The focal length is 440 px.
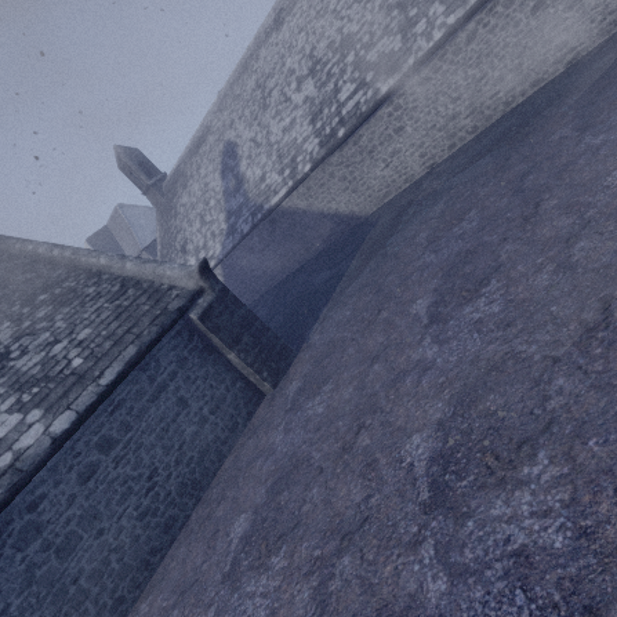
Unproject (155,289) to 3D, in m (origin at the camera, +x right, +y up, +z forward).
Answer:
(-3.68, 0.46, 10.37)

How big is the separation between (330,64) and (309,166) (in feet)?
12.3

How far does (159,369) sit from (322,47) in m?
14.4

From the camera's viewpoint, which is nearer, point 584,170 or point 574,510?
point 574,510

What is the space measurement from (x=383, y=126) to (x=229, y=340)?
9636mm

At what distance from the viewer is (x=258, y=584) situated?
17.5ft

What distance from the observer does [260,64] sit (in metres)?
21.1

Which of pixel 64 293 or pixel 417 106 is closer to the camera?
pixel 64 293

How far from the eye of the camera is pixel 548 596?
3.01 metres

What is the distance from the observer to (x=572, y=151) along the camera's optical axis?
26.4 ft

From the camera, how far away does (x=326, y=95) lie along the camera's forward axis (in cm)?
1668

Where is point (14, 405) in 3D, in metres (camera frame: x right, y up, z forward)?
(-5.56, -1.82, 8.03)

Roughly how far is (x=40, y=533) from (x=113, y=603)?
171cm

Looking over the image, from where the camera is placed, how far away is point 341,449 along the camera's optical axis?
20.5 ft

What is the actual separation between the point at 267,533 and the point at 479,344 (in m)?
3.82

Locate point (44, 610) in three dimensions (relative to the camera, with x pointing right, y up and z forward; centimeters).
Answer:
(-411, -469, 659)

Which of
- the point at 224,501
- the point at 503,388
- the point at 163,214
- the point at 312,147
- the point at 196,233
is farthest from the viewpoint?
the point at 163,214

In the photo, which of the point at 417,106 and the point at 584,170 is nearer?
the point at 584,170

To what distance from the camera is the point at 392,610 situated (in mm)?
3759

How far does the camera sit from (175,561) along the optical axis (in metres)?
7.43

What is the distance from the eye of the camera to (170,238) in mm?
28586

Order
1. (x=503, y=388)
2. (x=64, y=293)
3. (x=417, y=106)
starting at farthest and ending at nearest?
(x=417, y=106), (x=64, y=293), (x=503, y=388)

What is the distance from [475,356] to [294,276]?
48.3 feet
